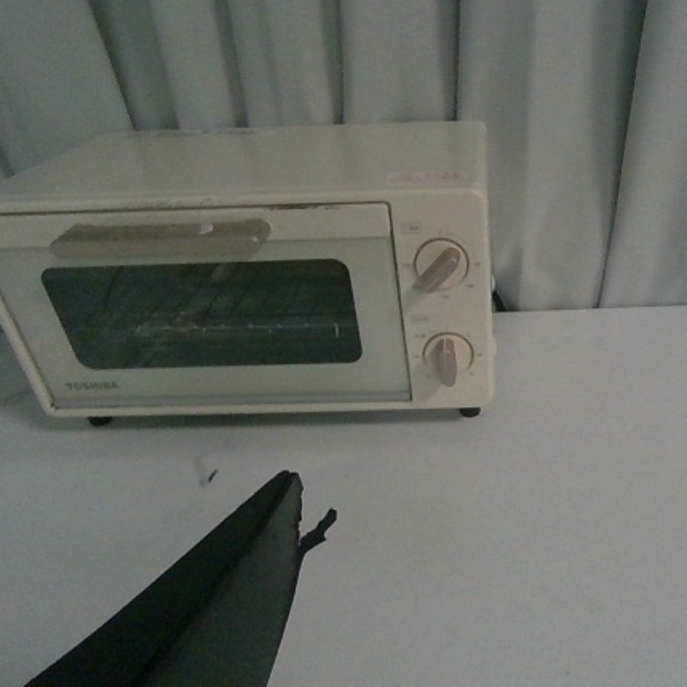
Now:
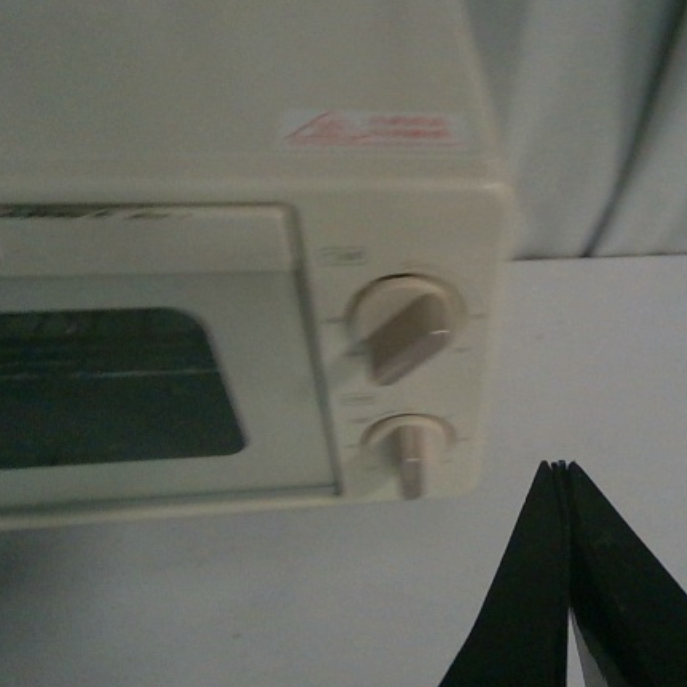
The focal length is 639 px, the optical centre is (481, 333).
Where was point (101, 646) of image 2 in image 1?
hidden
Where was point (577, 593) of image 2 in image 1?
on the gripper
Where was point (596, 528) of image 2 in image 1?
on the gripper
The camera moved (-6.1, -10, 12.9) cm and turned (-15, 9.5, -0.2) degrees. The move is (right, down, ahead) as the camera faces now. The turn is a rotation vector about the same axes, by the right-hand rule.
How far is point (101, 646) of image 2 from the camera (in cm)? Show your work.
Same point in image 1: hidden, so can't triangulate
Depth by eye: about 27.8 cm
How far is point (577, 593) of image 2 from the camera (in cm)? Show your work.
Same point in image 1: it moves with the camera, so can't triangulate
Depth by eye: about 8.1 cm
